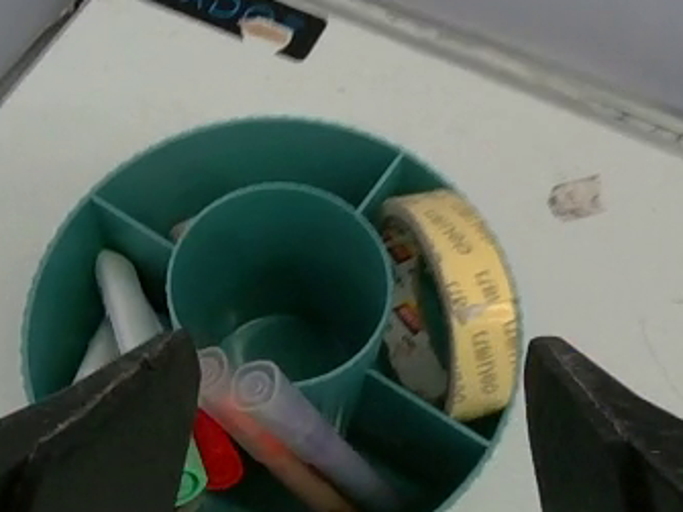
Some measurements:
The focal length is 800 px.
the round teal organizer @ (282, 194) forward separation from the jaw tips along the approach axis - 0.082 m
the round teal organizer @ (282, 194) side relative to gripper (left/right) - left
